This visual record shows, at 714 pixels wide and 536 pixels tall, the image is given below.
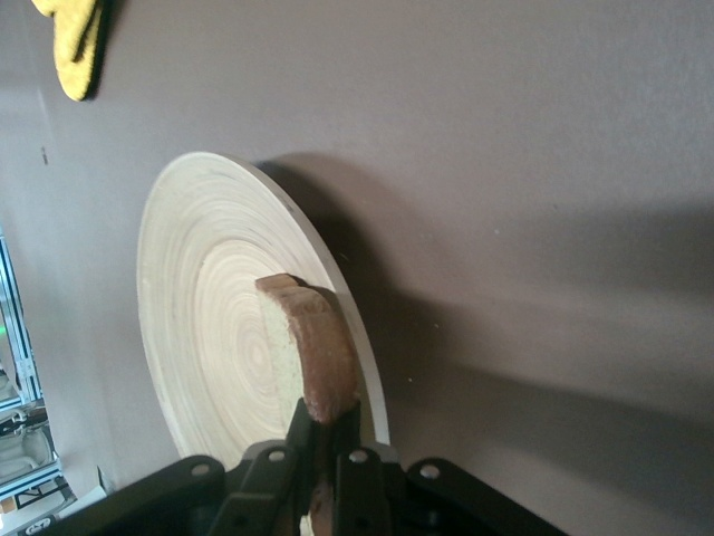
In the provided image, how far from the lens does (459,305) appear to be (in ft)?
0.68

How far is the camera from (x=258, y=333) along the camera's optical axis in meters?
0.32

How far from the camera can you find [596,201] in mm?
158

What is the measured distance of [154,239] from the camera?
364mm

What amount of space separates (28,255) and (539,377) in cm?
121.2

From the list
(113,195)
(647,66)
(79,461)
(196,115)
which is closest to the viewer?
(647,66)

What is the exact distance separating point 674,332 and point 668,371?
1.5cm

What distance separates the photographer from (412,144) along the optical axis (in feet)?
0.69

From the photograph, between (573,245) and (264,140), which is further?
(264,140)

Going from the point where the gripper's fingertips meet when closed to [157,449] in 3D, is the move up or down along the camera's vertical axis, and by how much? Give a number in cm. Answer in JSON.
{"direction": "down", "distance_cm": 18.2}

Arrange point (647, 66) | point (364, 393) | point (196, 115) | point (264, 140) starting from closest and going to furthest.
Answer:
1. point (647, 66)
2. point (364, 393)
3. point (264, 140)
4. point (196, 115)

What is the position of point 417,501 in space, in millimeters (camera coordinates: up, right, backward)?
(-57, 14, -106)

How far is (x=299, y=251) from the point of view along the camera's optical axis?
0.23 m

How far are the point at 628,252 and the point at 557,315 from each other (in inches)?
1.44

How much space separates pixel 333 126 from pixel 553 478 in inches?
8.16

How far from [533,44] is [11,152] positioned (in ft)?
3.78

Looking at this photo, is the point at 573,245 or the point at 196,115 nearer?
the point at 573,245

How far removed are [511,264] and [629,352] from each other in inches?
2.15

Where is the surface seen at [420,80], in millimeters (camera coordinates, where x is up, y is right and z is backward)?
(88, 28, -200)

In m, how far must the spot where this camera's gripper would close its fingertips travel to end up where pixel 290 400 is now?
0.02

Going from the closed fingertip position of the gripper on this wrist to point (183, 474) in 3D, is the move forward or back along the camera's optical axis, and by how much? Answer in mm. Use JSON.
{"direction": "back", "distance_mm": 56}

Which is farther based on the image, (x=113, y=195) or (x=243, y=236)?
(x=113, y=195)

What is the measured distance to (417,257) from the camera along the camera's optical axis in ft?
0.72

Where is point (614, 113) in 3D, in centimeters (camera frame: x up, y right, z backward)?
(5.4, 8.8, -14.9)

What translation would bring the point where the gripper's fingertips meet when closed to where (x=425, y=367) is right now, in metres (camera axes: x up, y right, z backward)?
(0.008, 0.045, -0.064)

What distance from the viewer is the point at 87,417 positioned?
2.852 ft

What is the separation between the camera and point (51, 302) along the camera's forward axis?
92.7 cm
